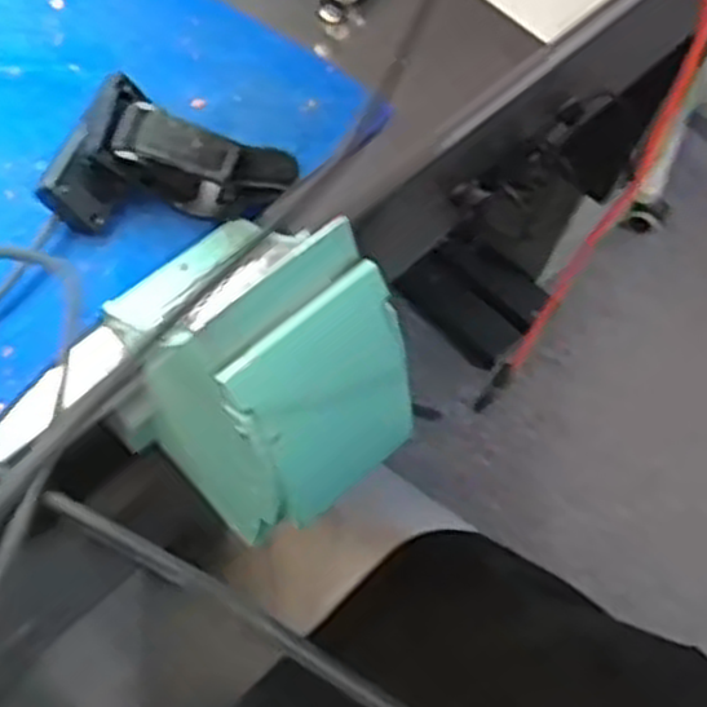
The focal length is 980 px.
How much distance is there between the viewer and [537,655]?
1.906 feet

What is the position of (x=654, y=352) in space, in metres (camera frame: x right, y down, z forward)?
(0.399, -0.006, 1.402)

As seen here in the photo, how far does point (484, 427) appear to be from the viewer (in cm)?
134.4

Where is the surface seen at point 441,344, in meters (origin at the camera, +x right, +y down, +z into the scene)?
(0.115, -0.015, 1.366)

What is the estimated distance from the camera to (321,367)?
367 millimetres

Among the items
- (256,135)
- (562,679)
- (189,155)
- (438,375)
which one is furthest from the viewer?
(438,375)

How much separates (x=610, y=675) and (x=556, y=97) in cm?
36.7

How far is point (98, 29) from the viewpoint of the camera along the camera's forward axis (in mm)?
474

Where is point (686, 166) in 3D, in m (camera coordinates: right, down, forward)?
(0.494, -0.286, 1.544)

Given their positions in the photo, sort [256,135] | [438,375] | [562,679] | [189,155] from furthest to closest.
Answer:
[438,375], [562,679], [256,135], [189,155]

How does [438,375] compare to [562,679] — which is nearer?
[562,679]

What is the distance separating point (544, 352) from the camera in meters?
1.39

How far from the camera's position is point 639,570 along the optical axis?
1.29m

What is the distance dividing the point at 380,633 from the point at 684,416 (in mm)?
902

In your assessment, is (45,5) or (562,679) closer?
(45,5)

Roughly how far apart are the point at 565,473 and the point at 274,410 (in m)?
1.03

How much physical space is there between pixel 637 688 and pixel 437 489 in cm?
71.5

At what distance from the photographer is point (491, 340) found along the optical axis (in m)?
1.38

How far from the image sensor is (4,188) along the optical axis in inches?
16.86

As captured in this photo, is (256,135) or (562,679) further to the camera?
(562,679)

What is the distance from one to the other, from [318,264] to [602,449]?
1.06 m

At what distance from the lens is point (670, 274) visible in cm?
148.0
